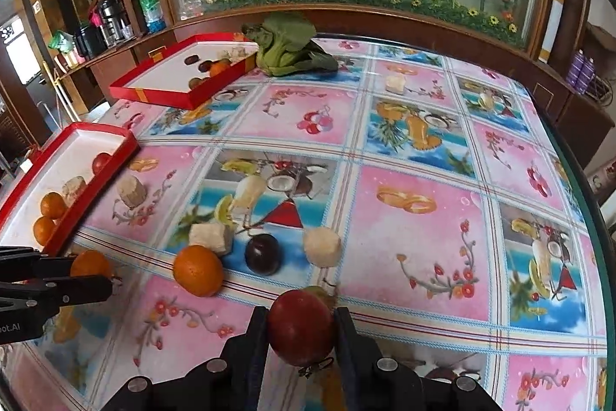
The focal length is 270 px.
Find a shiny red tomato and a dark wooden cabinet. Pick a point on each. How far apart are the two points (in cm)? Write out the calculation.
Shiny red tomato: at (301, 327), depth ~ 10.0 cm
Dark wooden cabinet: at (379, 33), depth ~ 84.3 cm
Gap across the image ~ 99.9 cm
Depth gap = 84.3 - 10.0 = 74.3 cm
Distance = sqrt(gap across the image**2 + depth gap**2) = sqrt(99.9**2 + 74.3**2) = 124.5 cm
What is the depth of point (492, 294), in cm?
16.9
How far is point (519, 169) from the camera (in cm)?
23.6
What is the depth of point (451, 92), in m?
0.323
